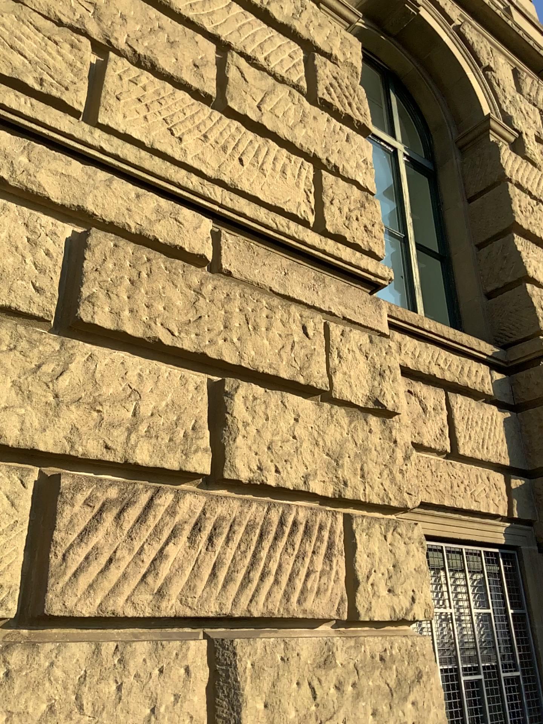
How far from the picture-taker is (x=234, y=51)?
3469 mm

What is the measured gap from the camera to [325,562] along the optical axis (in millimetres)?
2473

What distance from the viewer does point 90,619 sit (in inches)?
75.7

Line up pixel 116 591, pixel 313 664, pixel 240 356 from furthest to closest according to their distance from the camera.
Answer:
pixel 240 356 → pixel 313 664 → pixel 116 591

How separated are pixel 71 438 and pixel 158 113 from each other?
1704mm

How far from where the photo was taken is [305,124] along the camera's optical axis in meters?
3.68

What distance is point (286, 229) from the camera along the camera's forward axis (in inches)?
126

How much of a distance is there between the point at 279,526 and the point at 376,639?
0.64 meters

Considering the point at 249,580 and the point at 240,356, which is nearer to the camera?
the point at 249,580

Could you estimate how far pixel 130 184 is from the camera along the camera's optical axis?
2627mm

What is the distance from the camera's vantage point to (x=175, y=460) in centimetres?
225

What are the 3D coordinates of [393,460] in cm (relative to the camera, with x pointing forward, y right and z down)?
(310, 63, 55)

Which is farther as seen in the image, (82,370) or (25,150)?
(25,150)

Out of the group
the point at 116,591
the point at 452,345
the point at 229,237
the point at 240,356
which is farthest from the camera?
the point at 452,345

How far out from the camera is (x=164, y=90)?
2996 millimetres

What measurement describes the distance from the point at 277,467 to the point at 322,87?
2645mm

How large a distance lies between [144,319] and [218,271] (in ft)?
1.69

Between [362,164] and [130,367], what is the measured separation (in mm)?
2336

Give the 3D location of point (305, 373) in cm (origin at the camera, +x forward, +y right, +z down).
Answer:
(286, 17, 9)

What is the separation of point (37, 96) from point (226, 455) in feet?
5.53

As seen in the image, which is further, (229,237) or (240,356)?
(229,237)

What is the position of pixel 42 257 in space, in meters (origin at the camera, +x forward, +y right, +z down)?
(2.28, -0.86, -0.37)

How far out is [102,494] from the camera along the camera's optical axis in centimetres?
201
